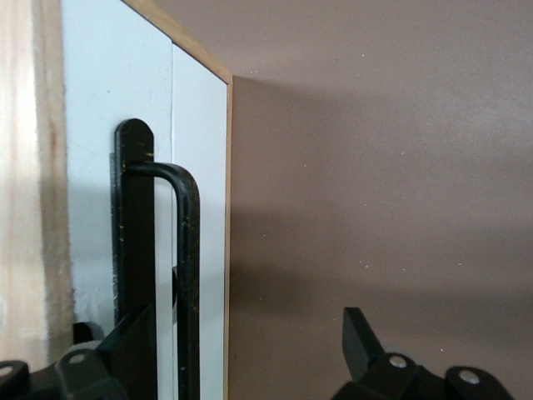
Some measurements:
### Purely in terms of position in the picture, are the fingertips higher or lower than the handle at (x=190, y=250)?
lower

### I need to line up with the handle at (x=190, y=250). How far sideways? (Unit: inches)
1.0 in to the left

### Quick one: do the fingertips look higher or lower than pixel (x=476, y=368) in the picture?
higher

